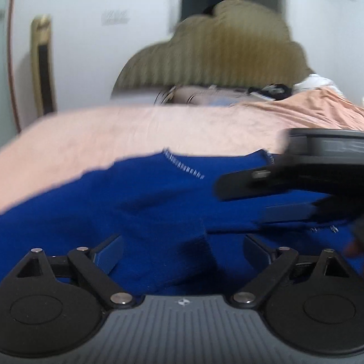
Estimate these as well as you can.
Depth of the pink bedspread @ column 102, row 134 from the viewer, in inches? 16.0
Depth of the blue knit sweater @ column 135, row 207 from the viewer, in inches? 8.2
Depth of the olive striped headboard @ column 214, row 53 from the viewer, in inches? 51.7
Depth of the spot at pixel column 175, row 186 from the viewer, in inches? 9.4
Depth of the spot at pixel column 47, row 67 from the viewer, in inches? 33.1
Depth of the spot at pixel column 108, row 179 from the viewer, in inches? 9.5
